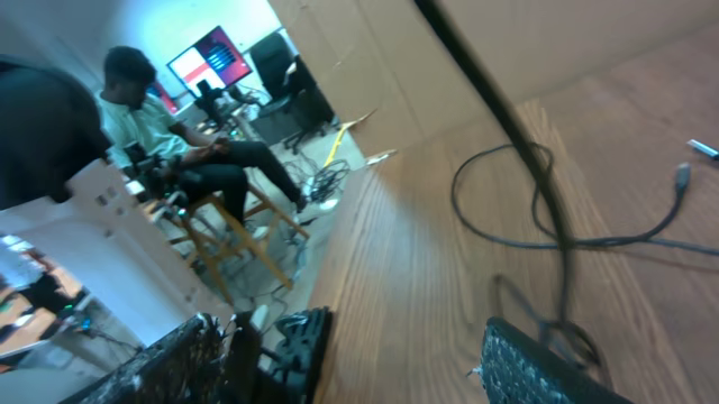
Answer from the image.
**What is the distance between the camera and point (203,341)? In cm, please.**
Point (203,341) sits about 8.0 cm away.

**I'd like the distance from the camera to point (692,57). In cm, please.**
I'd say 55.5 cm.

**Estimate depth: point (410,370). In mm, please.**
I'd say 405 mm.

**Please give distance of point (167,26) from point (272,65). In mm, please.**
1065 mm or so.

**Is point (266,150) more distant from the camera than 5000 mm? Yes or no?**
no

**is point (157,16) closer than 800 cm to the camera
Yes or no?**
yes

